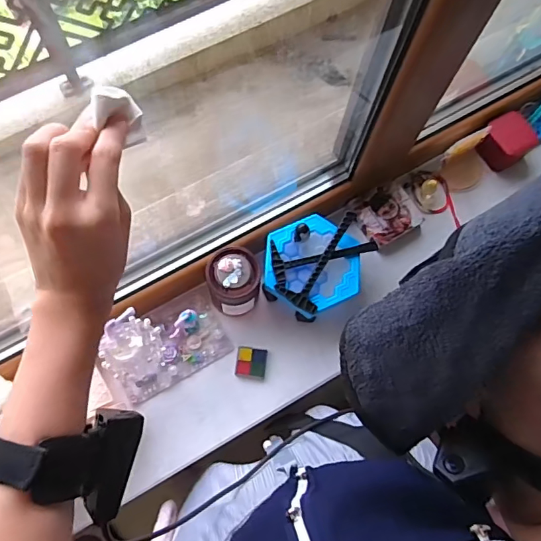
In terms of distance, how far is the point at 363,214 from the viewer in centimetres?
67.8

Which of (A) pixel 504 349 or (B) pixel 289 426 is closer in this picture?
(A) pixel 504 349

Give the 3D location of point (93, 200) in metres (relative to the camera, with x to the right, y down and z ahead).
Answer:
(-0.097, -0.038, 0.256)

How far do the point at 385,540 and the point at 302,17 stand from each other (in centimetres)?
157.4

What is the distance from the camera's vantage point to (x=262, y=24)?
1.454m

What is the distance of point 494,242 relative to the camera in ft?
0.663

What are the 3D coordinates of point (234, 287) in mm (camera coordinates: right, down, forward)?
(-43, 21, 555)

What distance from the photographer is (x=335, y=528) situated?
0.294 metres

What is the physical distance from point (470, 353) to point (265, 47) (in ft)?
4.731

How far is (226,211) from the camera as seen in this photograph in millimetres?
624

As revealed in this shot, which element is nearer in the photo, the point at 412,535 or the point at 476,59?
the point at 412,535

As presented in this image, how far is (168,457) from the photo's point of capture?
583 mm

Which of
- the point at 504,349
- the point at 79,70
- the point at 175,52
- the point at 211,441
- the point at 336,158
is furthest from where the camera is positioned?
the point at 175,52

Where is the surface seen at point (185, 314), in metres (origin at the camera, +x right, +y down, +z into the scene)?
(-0.109, 0.057, 0.595)

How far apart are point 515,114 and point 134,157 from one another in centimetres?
103.1

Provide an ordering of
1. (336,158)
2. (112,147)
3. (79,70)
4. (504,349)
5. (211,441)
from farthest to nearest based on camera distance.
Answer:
(79,70) → (336,158) → (211,441) → (112,147) → (504,349)

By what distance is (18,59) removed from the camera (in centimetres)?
121.9

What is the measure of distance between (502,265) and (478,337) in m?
0.037

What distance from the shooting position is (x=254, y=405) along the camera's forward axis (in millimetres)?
609

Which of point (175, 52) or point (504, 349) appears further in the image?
point (175, 52)

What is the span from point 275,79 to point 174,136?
37.0 cm

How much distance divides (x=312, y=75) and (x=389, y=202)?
106.3cm

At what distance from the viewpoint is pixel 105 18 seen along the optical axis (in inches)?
49.63
